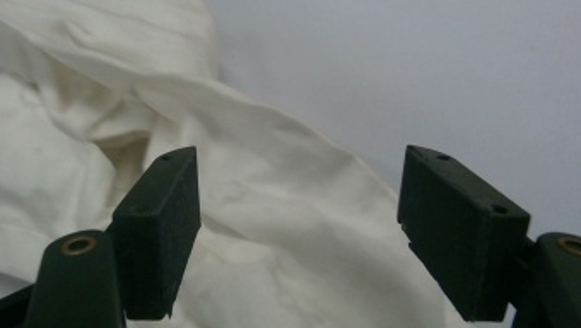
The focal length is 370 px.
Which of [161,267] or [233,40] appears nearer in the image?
[161,267]

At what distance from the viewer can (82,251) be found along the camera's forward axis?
0.061 metres

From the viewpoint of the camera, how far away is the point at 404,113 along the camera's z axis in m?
0.207

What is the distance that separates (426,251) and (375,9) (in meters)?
0.218

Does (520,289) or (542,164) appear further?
(542,164)

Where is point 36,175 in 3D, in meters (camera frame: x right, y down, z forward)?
(-0.110, 0.005, 0.153)

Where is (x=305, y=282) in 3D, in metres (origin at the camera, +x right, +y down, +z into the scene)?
(0.006, 0.050, 0.159)

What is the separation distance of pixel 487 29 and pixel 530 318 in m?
0.225

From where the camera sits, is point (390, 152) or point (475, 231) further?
point (390, 152)

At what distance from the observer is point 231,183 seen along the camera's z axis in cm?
16.4

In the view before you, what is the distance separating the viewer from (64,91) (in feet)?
0.539

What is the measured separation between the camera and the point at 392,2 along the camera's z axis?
0.263 m

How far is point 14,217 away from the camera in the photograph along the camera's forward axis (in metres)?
0.156

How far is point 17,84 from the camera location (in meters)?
0.170

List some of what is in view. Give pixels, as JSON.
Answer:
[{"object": "cloth", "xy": [272, 195]}]

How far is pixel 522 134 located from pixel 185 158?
0.179 metres

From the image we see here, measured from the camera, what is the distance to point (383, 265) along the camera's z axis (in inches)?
5.88

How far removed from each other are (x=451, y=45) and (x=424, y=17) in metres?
0.031
